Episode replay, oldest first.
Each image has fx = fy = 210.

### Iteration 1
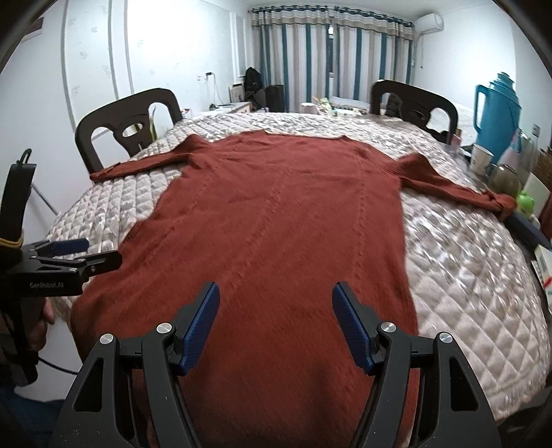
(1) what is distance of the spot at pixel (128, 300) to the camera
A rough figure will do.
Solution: 15 centimetres

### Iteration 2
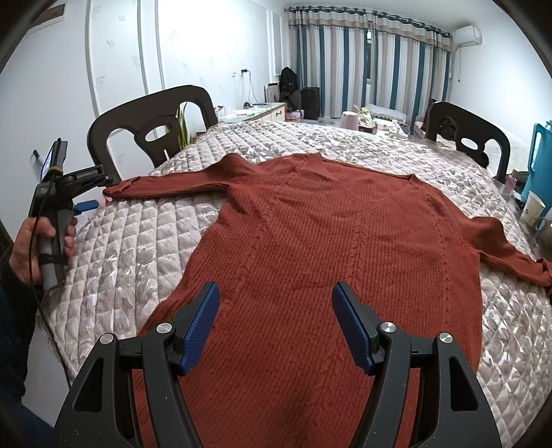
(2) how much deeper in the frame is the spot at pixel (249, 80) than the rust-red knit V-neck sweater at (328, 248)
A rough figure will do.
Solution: 211 centimetres
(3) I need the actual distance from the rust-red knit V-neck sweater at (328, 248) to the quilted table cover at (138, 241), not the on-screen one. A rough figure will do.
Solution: 24 centimetres
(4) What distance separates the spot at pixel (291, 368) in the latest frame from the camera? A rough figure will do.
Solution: 13 centimetres

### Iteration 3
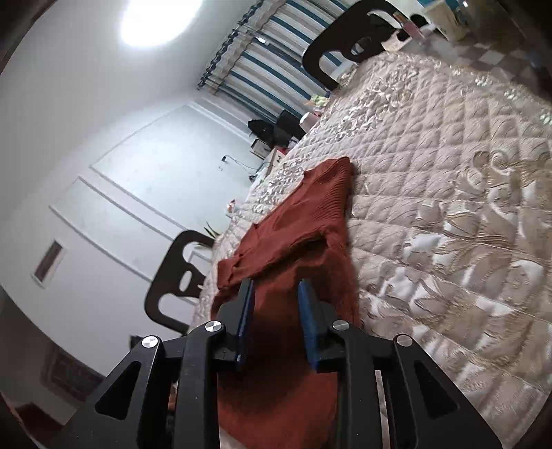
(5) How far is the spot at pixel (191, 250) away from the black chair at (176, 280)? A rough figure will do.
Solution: 122 centimetres
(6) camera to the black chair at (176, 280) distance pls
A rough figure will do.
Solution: 72 centimetres
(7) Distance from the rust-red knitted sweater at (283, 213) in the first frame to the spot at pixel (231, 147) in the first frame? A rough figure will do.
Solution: 23 centimetres
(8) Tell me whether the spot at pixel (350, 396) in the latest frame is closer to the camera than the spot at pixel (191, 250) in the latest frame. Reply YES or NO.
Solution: YES
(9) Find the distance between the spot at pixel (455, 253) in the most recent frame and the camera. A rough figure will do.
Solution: 10 centimetres
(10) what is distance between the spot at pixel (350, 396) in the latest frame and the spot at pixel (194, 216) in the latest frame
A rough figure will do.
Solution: 221 centimetres
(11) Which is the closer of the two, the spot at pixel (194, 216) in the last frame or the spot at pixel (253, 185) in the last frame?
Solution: the spot at pixel (194, 216) in the last frame
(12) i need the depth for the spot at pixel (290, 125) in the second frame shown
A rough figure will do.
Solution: 61 centimetres
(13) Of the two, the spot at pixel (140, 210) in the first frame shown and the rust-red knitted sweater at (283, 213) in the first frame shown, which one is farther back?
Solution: the spot at pixel (140, 210) in the first frame shown
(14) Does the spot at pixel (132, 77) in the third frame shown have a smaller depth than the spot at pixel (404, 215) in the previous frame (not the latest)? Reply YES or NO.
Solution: NO
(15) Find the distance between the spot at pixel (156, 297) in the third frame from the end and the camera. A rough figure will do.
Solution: 15 centimetres
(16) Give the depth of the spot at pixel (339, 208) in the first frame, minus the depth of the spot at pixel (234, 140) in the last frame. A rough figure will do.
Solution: -304 centimetres
